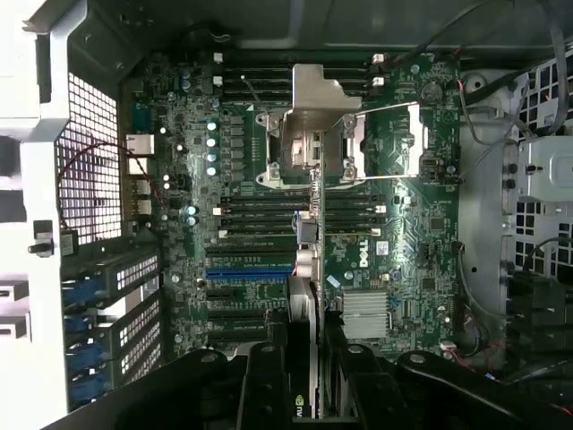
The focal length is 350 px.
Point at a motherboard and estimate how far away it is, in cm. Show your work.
Location: (234, 196)
Opposite edges: (132, 205), (457, 205)
Size in pixels = 457 − 132 = 325 px
True size ≈ 30.2 cm
Depth = focal length × true size ÷ size in pixels = 350 × 30.2 ÷ 325 = 32.5 cm
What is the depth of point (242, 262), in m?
0.33
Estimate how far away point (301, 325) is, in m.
0.14
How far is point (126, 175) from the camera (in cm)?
29.9
